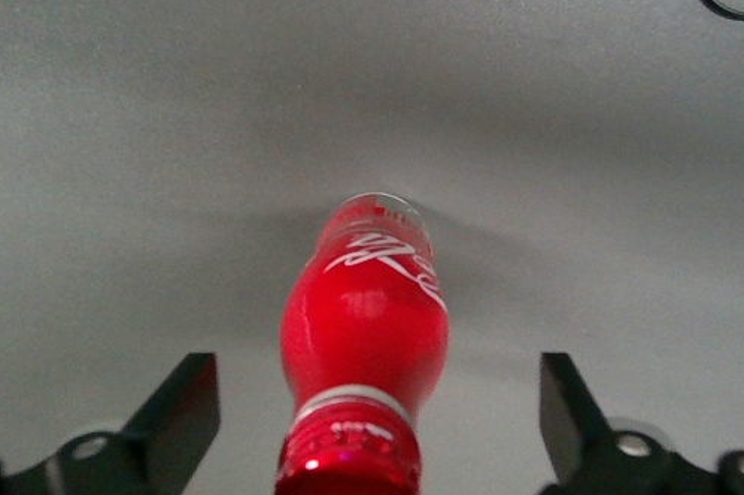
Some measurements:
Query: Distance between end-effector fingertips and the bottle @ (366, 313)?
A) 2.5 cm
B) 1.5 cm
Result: B) 1.5 cm
